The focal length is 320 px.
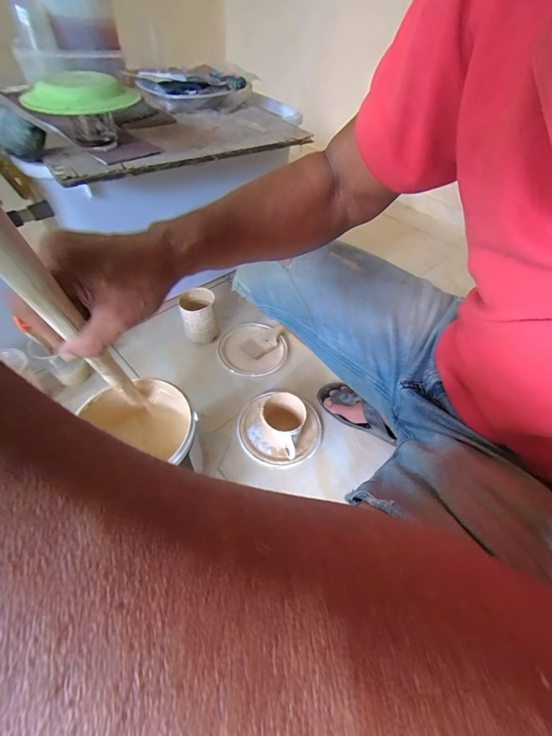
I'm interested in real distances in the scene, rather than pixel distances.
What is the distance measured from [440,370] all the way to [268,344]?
51.1cm

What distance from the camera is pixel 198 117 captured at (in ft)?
2.341

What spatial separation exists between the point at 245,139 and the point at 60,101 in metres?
0.304

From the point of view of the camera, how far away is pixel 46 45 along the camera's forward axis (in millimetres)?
733

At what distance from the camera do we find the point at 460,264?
111.7cm

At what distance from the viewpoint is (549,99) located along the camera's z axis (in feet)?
0.411

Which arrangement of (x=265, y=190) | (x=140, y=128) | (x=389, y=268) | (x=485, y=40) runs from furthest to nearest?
(x=140, y=128)
(x=389, y=268)
(x=265, y=190)
(x=485, y=40)

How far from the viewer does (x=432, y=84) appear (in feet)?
0.739

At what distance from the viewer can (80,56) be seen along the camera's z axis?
766mm

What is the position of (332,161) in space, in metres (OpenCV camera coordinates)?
(0.060, -0.217, 0.336)

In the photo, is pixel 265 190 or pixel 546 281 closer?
pixel 546 281

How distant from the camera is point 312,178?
0.333 meters

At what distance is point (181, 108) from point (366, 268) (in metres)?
0.604

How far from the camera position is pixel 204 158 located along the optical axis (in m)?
0.576

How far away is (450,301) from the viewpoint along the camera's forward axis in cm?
46.7

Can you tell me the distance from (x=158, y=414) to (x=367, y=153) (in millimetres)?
516

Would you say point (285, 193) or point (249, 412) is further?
point (249, 412)

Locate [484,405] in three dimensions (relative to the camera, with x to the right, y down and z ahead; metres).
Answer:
(0.187, 0.034, 0.287)

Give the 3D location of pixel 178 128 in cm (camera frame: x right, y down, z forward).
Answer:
(-20.5, -50.3, 67.2)

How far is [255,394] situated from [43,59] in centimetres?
95.8

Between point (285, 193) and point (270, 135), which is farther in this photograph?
point (270, 135)

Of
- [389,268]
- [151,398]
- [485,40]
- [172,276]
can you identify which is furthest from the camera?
[151,398]

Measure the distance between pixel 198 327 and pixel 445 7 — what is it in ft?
2.166
